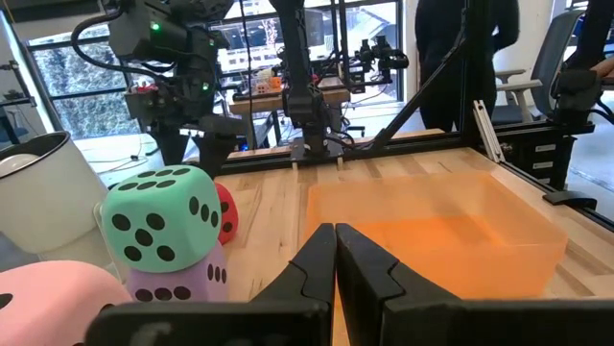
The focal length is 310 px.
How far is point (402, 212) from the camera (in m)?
0.471
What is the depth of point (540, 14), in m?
2.839
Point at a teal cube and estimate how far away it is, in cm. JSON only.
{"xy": [160, 207], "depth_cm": 25.9}
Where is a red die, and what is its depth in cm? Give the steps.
Location: (228, 207)
Endpoints: (226, 190), (229, 241)
Size in the image = √((229 - 226)² + (241 - 190)²) = 51 px
Actual size ≈ 7.7 cm
Depth = focal length × actual size / size in the image = 310 × 7.7 / 51 = 46.8 cm
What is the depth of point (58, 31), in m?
4.048
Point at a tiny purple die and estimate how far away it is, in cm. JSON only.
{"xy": [195, 284], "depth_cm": 30.1}
